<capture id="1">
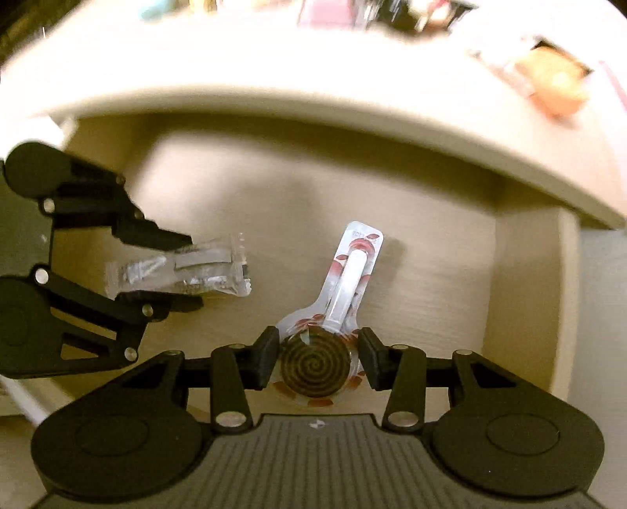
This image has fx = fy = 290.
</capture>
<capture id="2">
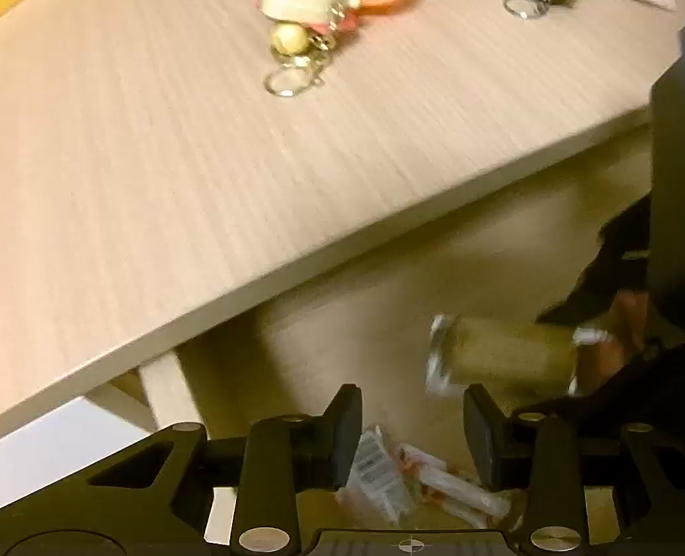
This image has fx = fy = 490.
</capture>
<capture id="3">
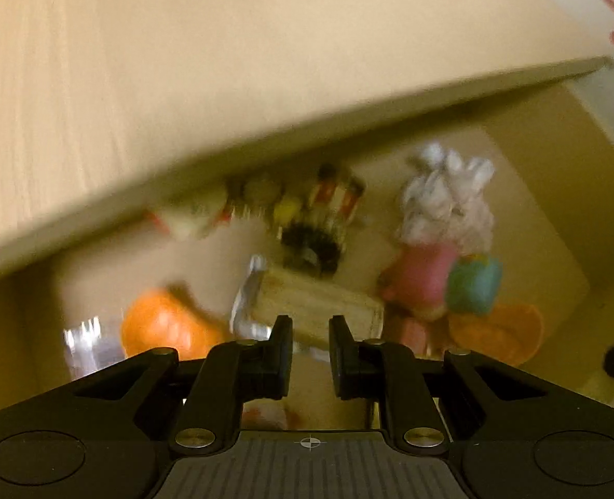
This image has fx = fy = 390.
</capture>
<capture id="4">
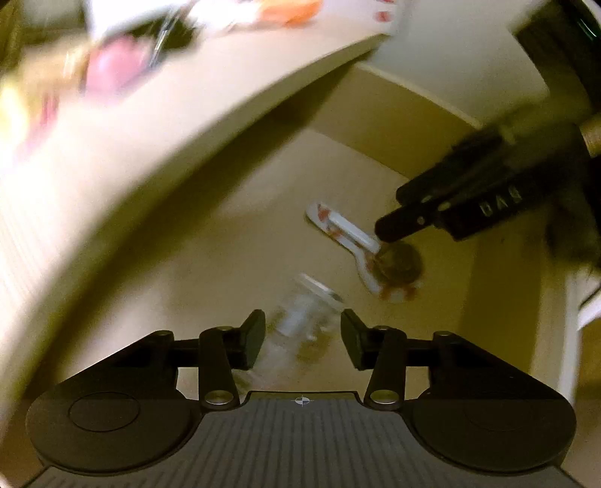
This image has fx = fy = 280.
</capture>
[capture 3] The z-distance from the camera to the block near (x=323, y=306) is 0.211 meters.
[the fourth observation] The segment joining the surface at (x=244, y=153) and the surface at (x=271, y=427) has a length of 0.222 meters.
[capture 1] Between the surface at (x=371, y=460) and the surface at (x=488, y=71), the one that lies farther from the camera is the surface at (x=488, y=71).
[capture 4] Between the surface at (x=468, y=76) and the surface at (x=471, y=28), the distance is 0.052 meters.
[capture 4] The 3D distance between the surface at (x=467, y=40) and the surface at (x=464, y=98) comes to 0.064 meters.
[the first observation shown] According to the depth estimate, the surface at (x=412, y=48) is 0.150 meters from the camera.
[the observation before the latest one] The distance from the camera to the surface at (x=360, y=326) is 0.211 meters.
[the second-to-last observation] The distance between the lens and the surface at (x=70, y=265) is 0.209 meters.
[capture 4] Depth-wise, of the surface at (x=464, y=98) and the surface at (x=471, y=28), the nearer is the surface at (x=471, y=28).
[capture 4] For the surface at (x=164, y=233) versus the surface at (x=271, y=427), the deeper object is the surface at (x=164, y=233).
